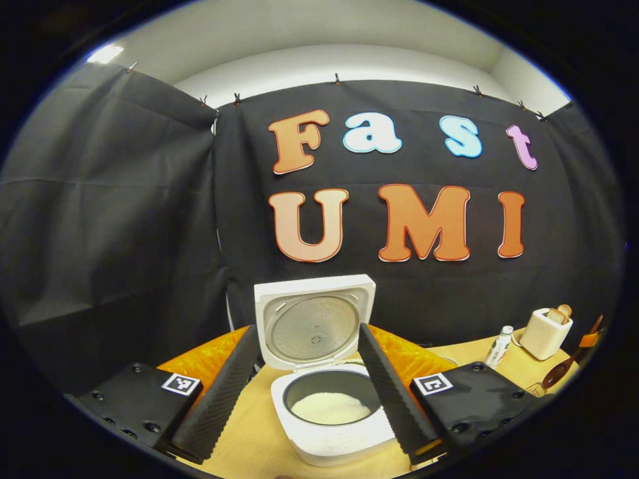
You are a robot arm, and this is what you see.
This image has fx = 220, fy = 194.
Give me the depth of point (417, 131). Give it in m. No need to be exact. 0.68 m
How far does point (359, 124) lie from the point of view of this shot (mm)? 739 mm
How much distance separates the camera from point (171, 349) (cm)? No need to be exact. 55 cm
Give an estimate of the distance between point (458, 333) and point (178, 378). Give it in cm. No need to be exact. 98 cm
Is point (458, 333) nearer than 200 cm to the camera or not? yes
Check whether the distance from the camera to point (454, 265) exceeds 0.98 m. no
